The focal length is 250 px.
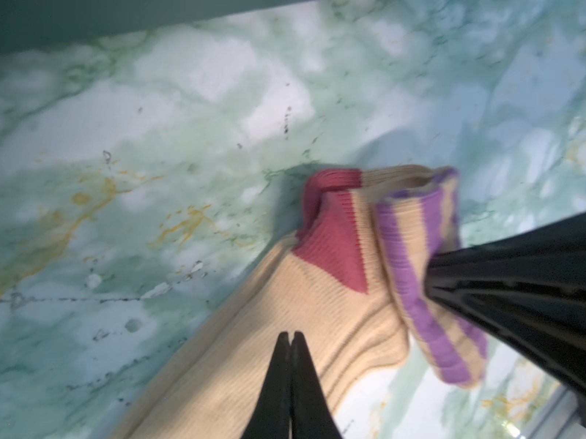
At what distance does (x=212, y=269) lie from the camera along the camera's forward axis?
10.9 cm

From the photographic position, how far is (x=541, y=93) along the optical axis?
19.0 centimetres

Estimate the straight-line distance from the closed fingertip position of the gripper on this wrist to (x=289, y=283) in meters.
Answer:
0.026

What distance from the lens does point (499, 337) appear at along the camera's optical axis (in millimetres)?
107

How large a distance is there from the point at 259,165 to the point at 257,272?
0.153 ft

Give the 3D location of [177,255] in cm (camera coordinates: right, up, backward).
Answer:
(-4.9, -1.4, -10.3)

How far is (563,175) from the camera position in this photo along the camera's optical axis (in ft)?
0.691

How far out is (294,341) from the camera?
89 millimetres

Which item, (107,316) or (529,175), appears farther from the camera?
(529,175)

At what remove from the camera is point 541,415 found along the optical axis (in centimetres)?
22.6

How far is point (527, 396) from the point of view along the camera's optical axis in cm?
21.5

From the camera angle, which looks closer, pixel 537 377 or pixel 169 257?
pixel 169 257

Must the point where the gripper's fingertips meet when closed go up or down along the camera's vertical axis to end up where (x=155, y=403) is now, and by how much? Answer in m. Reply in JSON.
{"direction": "down", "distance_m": 0.026}

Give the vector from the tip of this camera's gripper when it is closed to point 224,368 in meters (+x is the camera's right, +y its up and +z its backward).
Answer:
(-0.027, -0.015, -0.013)

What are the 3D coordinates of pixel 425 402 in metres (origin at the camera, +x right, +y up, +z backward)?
(0.086, -0.111, -0.169)

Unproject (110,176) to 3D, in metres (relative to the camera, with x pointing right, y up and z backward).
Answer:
(-0.070, 0.016, -0.091)

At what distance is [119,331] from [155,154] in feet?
0.220

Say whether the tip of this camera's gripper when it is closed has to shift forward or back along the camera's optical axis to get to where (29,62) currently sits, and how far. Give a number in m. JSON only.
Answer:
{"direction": "back", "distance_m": 0.018}

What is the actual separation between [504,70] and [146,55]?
22.6cm

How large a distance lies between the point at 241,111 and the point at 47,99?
68 millimetres

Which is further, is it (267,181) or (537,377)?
(537,377)

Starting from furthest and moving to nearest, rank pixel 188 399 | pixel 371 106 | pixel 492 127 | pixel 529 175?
pixel 529 175 → pixel 492 127 → pixel 371 106 → pixel 188 399

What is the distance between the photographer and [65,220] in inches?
3.45

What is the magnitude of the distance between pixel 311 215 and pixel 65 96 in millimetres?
104

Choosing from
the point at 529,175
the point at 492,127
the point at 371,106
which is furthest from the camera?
the point at 529,175

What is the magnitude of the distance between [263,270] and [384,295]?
0.213 feet

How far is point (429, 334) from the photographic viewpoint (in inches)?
4.78
